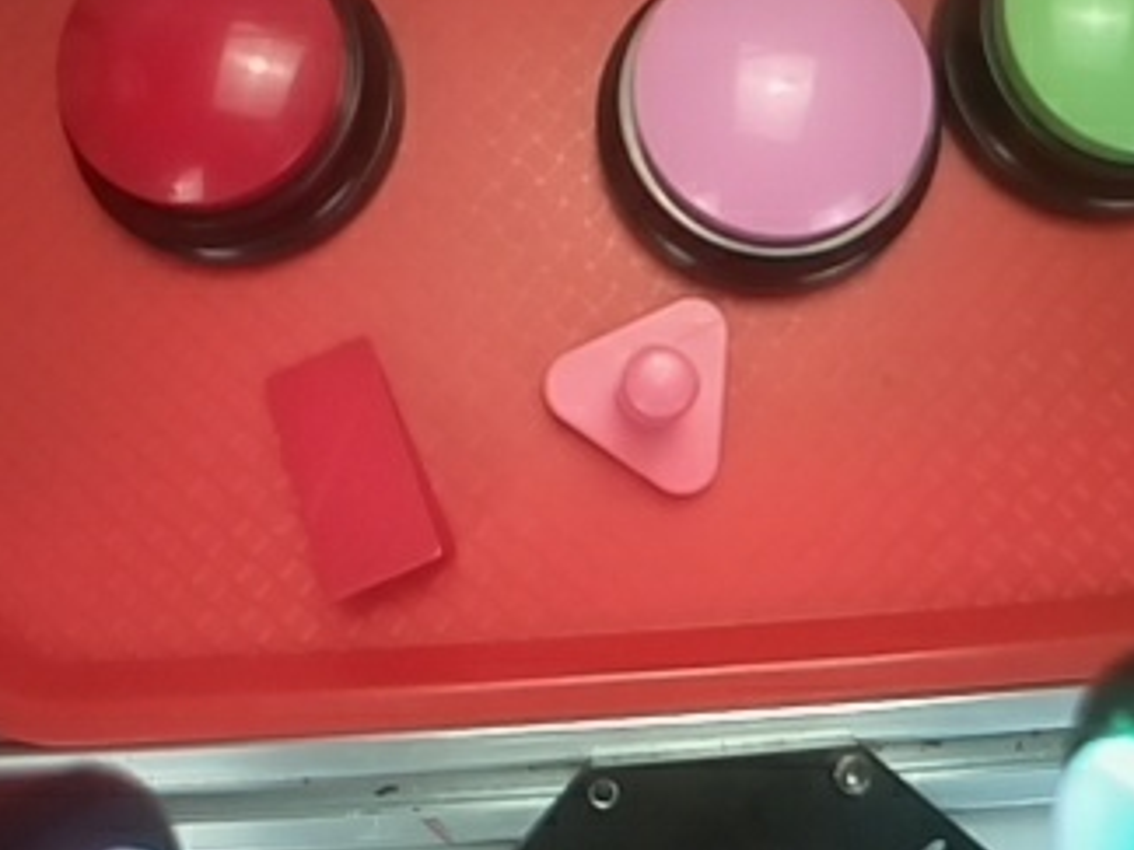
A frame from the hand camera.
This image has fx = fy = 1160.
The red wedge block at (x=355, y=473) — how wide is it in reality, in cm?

I'd say 3.3 centimetres.

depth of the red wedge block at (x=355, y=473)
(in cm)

29.0 centimetres from the camera.

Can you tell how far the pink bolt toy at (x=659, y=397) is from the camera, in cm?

Roughly 28.2 centimetres.

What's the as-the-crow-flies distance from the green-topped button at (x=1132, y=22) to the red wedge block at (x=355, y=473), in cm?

About 22.1 centimetres apart.

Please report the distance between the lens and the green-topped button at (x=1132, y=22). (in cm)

27.5 centimetres.

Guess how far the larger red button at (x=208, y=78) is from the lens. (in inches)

Around 10.7 inches.

